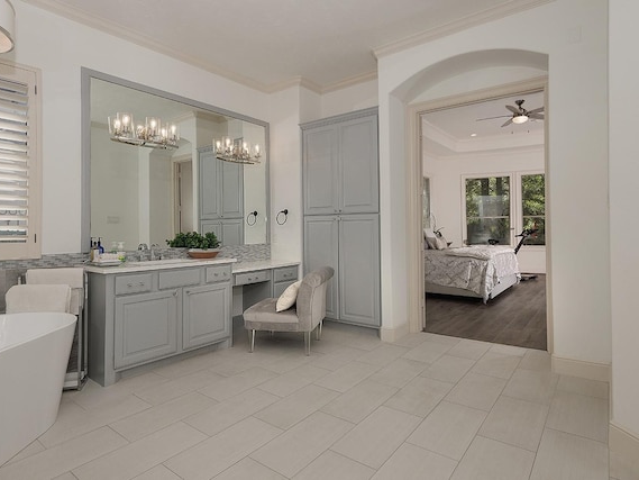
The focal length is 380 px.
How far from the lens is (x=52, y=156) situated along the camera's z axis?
9.90 feet

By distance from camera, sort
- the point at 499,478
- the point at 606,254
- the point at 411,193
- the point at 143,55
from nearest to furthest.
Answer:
1. the point at 499,478
2. the point at 606,254
3. the point at 143,55
4. the point at 411,193

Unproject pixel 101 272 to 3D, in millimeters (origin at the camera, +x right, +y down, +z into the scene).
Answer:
(-1681, 251, 2877)

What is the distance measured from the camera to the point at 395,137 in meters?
4.19

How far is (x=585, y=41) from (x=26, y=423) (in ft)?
15.1

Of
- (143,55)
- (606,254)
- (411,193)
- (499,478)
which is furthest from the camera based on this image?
(411,193)

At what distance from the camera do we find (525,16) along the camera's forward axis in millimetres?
3305

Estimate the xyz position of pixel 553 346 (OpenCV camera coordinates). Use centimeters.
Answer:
(205, 94, 342)

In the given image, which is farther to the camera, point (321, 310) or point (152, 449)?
point (321, 310)

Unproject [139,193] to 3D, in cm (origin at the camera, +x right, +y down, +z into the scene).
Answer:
(-174, -45, 362)

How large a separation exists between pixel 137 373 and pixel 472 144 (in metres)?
8.60

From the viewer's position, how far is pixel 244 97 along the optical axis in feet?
15.5

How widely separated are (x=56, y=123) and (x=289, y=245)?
2.76 m

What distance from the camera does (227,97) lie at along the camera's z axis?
451 centimetres

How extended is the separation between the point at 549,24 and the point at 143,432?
4.25 metres

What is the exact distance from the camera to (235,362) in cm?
340

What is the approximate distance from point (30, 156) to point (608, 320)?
15.4ft

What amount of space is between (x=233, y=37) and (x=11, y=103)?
6.47 feet

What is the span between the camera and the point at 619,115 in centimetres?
200

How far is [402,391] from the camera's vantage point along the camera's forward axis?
9.24ft

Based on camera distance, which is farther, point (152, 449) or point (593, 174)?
point (593, 174)

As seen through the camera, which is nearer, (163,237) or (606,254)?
(606,254)

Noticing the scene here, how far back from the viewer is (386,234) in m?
4.09
